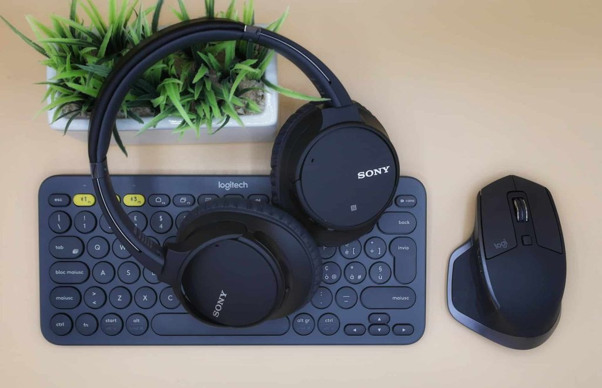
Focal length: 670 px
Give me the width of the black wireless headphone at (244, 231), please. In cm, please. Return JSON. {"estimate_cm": 19.3}
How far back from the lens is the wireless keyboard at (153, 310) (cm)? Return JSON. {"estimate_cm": 51.1}
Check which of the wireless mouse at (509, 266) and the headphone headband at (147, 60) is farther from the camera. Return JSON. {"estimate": "wireless mouse"}
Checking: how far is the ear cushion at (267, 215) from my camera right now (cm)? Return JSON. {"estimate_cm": 44.4}
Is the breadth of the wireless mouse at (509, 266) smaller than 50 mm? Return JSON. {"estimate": false}
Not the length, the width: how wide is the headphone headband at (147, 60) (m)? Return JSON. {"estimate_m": 0.139}
